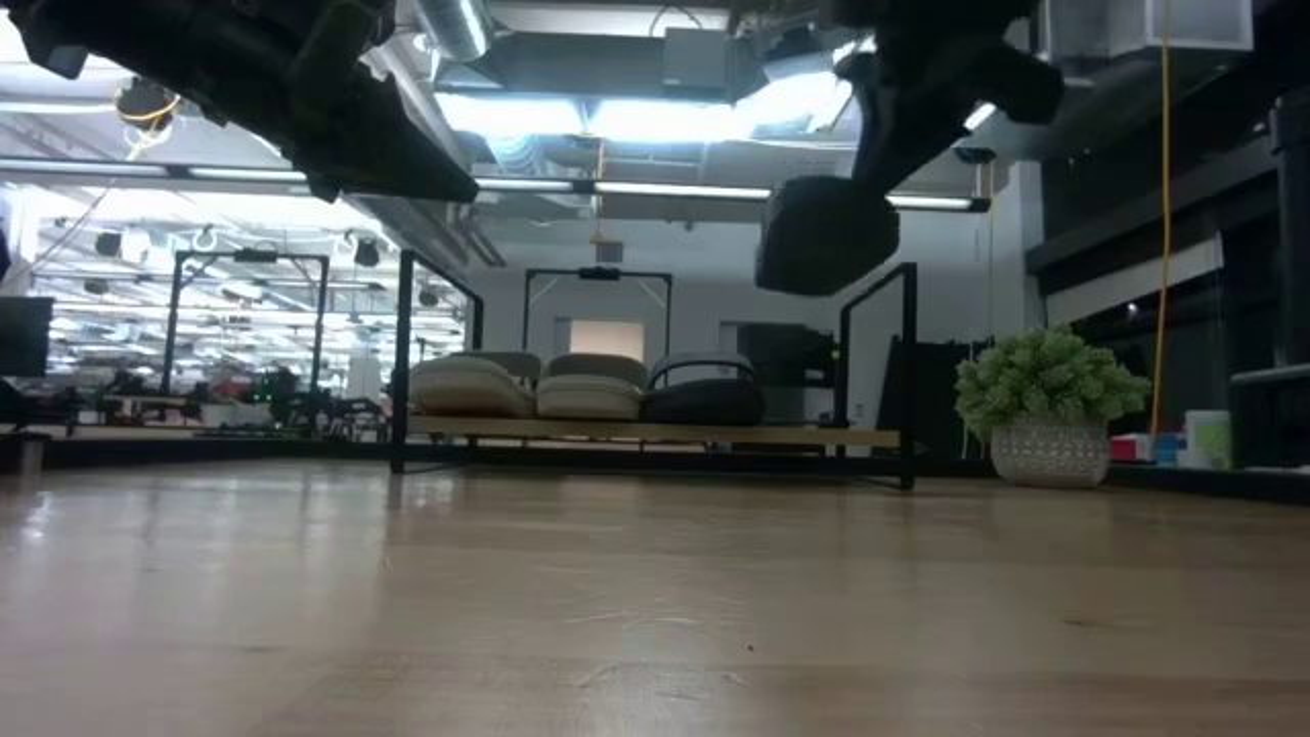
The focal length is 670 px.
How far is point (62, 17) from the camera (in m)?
0.320
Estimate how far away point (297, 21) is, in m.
0.348
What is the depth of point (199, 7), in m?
0.333
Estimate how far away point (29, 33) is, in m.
0.318
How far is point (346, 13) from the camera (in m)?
0.300
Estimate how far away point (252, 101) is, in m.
0.347
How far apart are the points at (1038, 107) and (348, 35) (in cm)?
33.5
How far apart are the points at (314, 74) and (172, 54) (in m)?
0.100
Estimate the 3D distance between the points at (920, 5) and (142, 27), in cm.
40.1
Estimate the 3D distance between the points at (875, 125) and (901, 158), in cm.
3.0
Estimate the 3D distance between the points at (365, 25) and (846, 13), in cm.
25.3
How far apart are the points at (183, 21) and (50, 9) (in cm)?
5.7
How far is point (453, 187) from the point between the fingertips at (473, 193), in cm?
1.6
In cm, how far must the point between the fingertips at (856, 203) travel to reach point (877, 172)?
2.5
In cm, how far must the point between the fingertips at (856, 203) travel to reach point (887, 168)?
3.0
